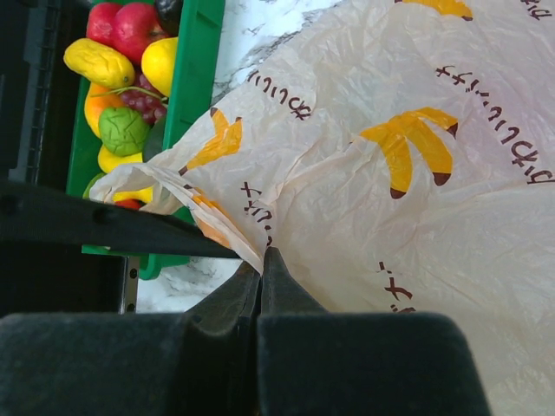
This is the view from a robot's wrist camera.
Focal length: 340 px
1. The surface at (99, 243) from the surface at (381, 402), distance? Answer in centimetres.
Approximately 14.0 centimeters.
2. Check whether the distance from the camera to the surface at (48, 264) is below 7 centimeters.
No.
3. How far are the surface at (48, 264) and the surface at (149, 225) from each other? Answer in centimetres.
Approximately 4.7 centimeters.
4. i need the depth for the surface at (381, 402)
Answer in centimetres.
Approximately 2.9 centimeters.
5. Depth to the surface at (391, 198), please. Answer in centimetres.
Approximately 17.7 centimeters.
